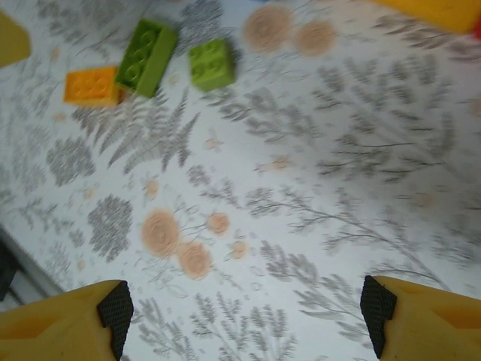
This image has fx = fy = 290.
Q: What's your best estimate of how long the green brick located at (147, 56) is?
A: 63 mm
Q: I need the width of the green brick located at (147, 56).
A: 37 mm
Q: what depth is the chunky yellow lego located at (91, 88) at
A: 281 mm
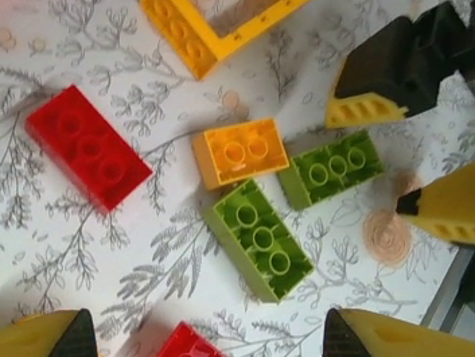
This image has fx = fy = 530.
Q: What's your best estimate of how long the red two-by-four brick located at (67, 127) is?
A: 62 mm
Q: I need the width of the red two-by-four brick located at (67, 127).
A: 34 mm
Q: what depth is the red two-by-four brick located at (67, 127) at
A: 271 mm
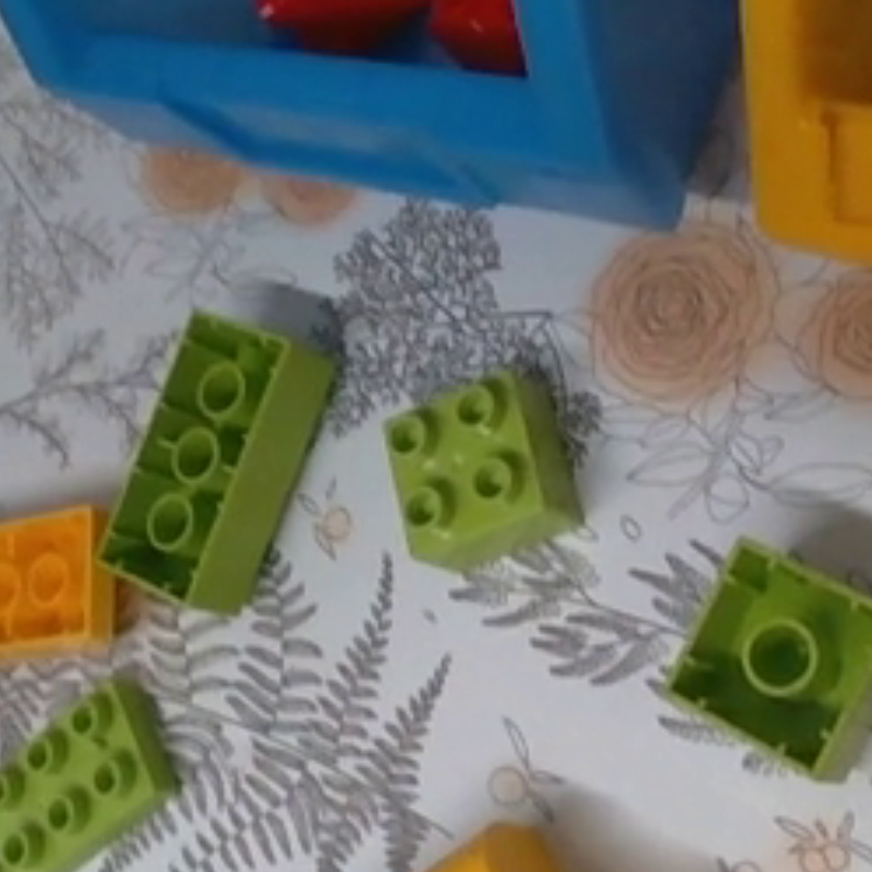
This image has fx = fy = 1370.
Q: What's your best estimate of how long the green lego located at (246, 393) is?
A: 65 mm
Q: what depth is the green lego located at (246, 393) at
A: 308 mm
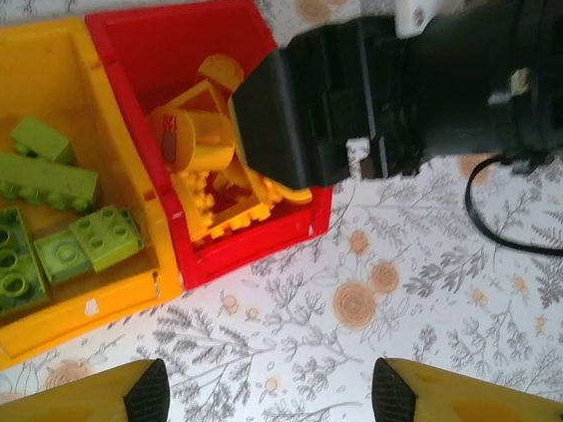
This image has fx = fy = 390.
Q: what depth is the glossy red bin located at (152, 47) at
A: 273 mm
